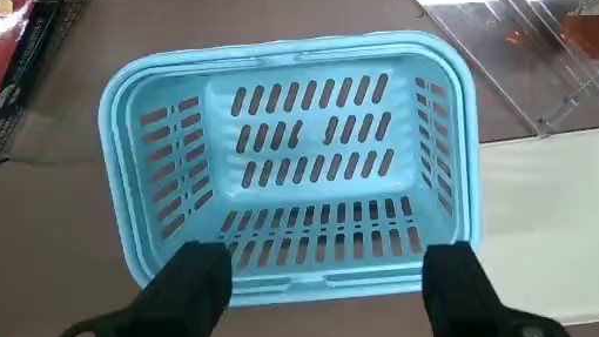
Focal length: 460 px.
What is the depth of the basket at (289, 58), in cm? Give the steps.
Physical span ≈ 32.1 cm
Edge pixels: (109, 187), (479, 155)
Apparent span = sqrt((479 - 109)^2 + (187 - 155)^2) = 371 px
Distance = focal length * physical span / apparent span = 460 * 32.1 / 371 = 39.8 cm
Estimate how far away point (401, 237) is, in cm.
46.9
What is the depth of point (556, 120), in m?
0.564
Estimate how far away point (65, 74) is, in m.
0.558
